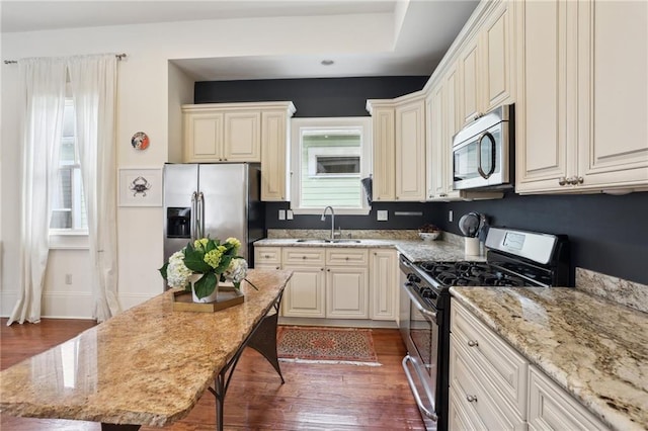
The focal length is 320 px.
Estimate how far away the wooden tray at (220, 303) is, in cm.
148.2
